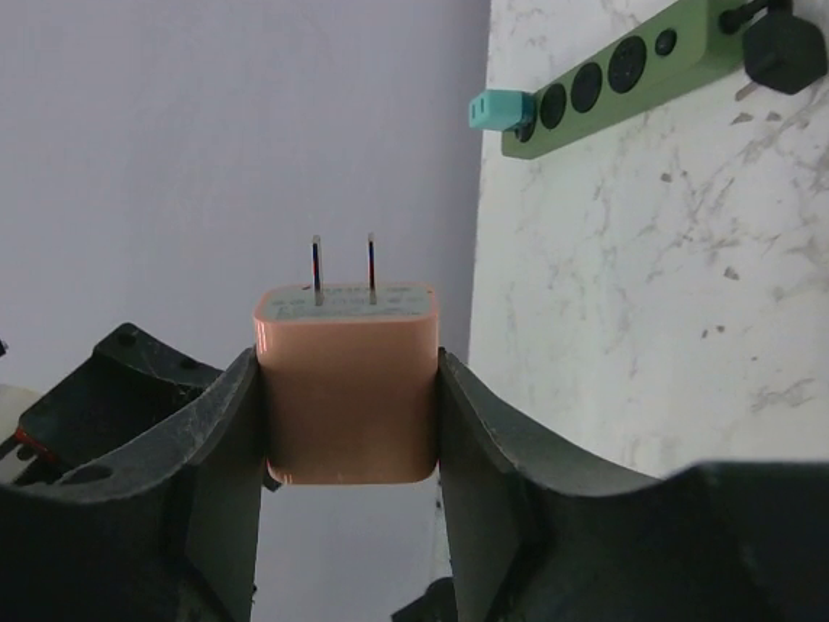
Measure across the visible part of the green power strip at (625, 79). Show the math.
Physical span: about 5.1 cm
Opposite edges: (609, 46), (641, 111)
Span in the image = sqrt((641 - 609)^2 + (111 - 46)^2) = 72 px
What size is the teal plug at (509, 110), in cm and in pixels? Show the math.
Physical span: about 5.7 cm
Opposite edges: (468, 110), (534, 110)
Span in the image = 534 - 468 = 66 px
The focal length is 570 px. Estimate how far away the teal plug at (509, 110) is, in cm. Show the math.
Distance = focal length * physical span / span in the image = 570 * 5.7 / 66 = 49.2 cm
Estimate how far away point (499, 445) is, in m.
0.09
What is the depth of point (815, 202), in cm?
28.7
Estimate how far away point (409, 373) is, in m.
0.12
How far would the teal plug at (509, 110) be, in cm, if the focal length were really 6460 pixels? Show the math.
Distance = focal length * physical span / span in the image = 6460 * 5.7 / 66 = 557.9 cm
